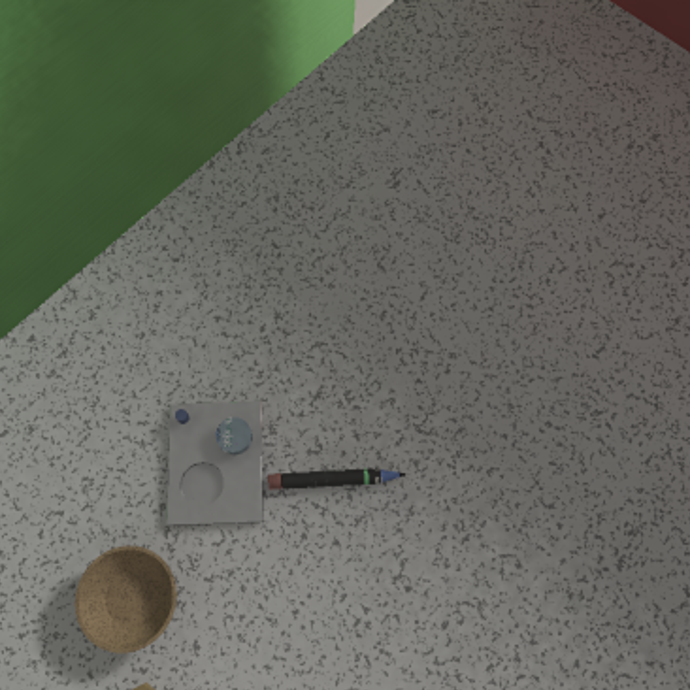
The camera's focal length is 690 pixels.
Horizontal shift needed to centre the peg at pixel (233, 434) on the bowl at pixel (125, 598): 18.4 cm
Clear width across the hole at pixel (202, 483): 4.4 cm
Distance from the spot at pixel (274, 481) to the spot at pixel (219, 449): 6.7 cm
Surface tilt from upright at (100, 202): 0°
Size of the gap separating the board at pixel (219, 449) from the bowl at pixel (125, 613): 3.3 cm
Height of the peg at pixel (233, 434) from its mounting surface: 1.5 cm
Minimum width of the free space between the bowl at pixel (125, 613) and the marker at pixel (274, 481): 12.2 cm
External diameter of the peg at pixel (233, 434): 3.6 cm
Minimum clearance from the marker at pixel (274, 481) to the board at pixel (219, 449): 0.6 cm
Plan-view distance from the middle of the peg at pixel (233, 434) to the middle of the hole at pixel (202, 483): 5.8 cm
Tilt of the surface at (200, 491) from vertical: 90°
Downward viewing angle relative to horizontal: 70°
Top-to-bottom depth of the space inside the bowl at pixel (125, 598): 2.3 cm
